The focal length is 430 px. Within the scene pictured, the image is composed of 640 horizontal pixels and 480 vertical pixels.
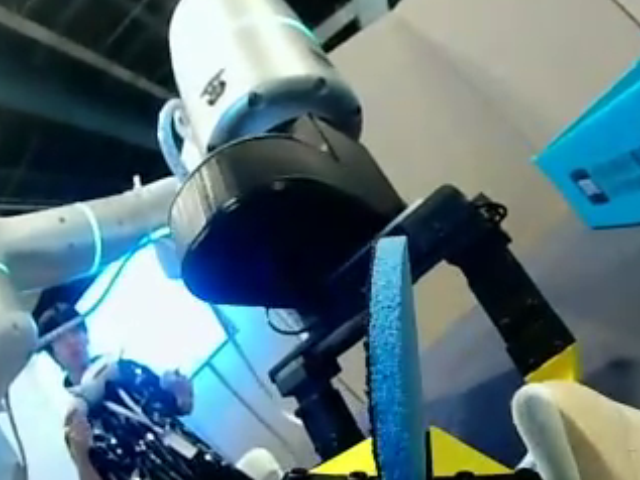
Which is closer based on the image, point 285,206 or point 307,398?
point 285,206

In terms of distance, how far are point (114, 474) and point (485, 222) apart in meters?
1.54

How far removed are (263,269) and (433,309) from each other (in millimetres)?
1589

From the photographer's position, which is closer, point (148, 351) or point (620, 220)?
point (620, 220)

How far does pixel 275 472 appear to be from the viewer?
1.57 meters

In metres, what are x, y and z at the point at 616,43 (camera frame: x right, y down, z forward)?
(1.278, -0.951, 1.435)

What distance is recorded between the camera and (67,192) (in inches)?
196.82

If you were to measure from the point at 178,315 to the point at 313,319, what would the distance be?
1754 mm

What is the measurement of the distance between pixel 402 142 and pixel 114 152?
477.3 centimetres

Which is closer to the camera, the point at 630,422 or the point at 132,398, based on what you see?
the point at 630,422

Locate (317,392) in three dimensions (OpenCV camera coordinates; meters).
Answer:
(-0.003, 0.071, 0.192)

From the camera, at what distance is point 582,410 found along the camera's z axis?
0.250 ft

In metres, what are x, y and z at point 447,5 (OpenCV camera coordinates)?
(0.548, -1.152, 1.763)

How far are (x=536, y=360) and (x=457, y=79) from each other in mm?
1927

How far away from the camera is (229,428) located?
178.8 centimetres

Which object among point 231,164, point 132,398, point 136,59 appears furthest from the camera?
point 136,59

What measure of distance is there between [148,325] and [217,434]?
588mm

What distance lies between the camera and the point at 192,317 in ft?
5.91

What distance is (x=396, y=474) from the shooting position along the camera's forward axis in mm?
68

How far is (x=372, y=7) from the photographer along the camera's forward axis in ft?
18.10

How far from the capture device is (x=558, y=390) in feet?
0.28

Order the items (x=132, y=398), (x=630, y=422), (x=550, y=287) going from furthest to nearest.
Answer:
(x=132, y=398), (x=550, y=287), (x=630, y=422)

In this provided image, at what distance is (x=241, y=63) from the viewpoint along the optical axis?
22.1 centimetres
